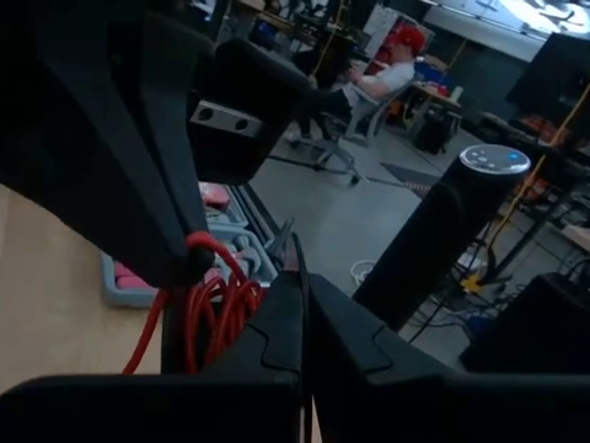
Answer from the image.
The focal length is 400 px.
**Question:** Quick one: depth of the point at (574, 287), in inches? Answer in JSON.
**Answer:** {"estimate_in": 71.0}

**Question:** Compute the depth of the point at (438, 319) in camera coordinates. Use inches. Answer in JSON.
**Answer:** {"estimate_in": 87.0}

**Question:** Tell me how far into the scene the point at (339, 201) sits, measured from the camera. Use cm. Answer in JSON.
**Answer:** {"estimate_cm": 299.2}

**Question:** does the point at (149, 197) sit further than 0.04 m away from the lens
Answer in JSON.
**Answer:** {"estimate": true}

